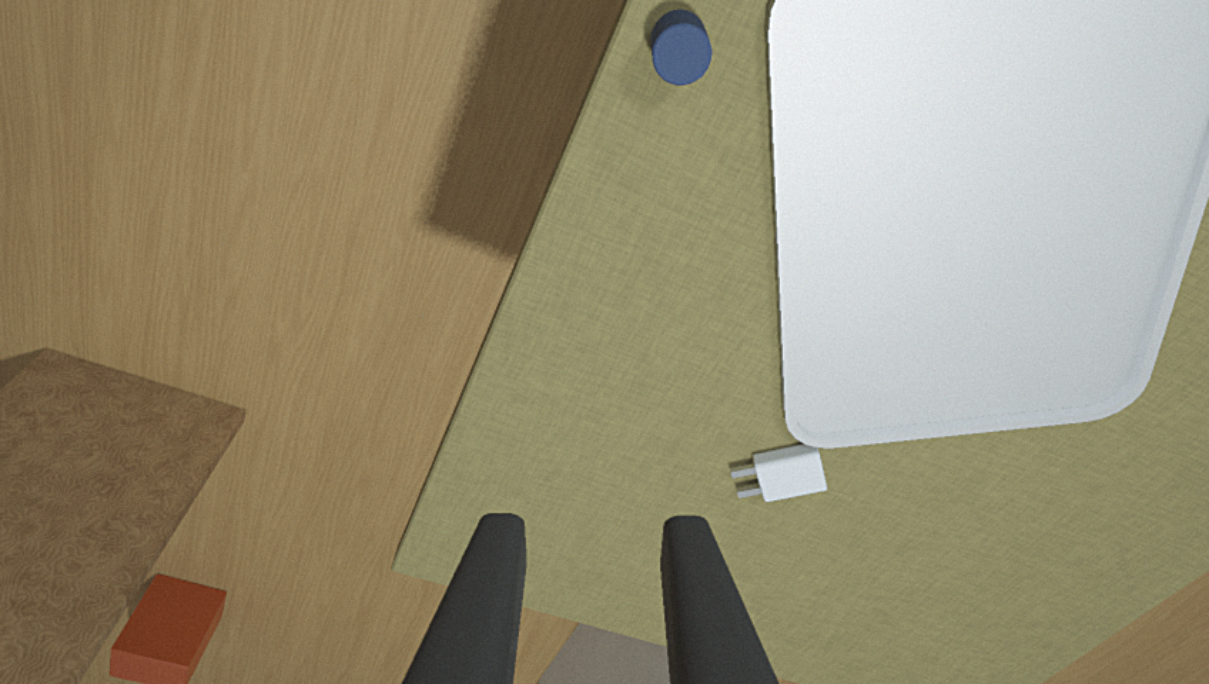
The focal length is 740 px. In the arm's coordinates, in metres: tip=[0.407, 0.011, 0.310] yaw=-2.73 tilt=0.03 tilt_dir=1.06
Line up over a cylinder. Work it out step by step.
Cylinder: pixel (680, 47)
Spot straight below the gripper: (618, 50)
Offset right in the image ≈ 0.029 m
Offset up in the image ≈ 0.010 m
Image right, in the arm's axes = (cos(yaw), sin(yaw)) = (cos(-2.73), sin(-2.73)) = (-0.916, -0.400)
Image up, in the arm's axes = (-sin(yaw), cos(yaw)) = (0.400, -0.916)
Move = offset right × image right + offset up × image up = 0.029 × (-0.916, -0.400) + 0.010 × (0.400, -0.916) = (-0.023, -0.021) m
Target = tip + move = (0.407, 0.011) + (-0.023, -0.021) = (0.384, -0.010) m
Length of the move = √((-0.023)² + (-0.021)²) = 0.031 m
Lined up already (within 0.02 m)? 0.031 ≥ 0.02, so no
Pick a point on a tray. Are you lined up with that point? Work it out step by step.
Tray: pixel (980, 207)
Spot straight below the gripper: (618, 50)
Offset right in the image ≈ 0.209 m
Offset up in the image ≈ -0.079 m
Image right, in the arm's axes = (cos(yaw), sin(yaw)) = (cos(-2.73), sin(-2.73)) = (-0.916, -0.400)
Image up, in the arm's axes = (-sin(yaw), cos(yaw)) = (0.400, -0.916)
Move = offset right × image right + offset up × image up = 0.209 × (-0.916, -0.400) + (-0.079) × (0.400, -0.916) = (-0.223, -0.011) m
Target = tip + move = (0.407, 0.011) + (-0.223, -0.011) = (0.184, 0.000) m
Length of the move = √((-0.223)² + (-0.011)²) = 0.223 m
Lined up (within 0.02 m)? 0.223 ≥ 0.02, so no
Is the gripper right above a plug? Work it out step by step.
Plug: pixel (783, 473)
Spot straight below the gripper: (618, 50)
Offset right in the image ≈ 0.128 m
Offset up in the image ≈ -0.283 m
Image right, in the arm's axes = (cos(yaw), sin(yaw)) = (cos(-2.73), sin(-2.73)) = (-0.916, -0.400)
Image up, in the arm's axes = (-sin(yaw), cos(yaw)) = (0.400, -0.916)
Move = offset right × image right + offset up × image up = 0.128 × (-0.916, -0.400) + (-0.283) × (0.400, -0.916) = (-0.230, 0.208) m
Target = tip + move = (0.407, 0.011) + (-0.230, 0.208) = (0.177, 0.219) m
Length of the move = √((-0.230)² + 0.208²) = 0.310 m
Lined up (within 0.02 m)? 0.310 ≥ 0.02, so no
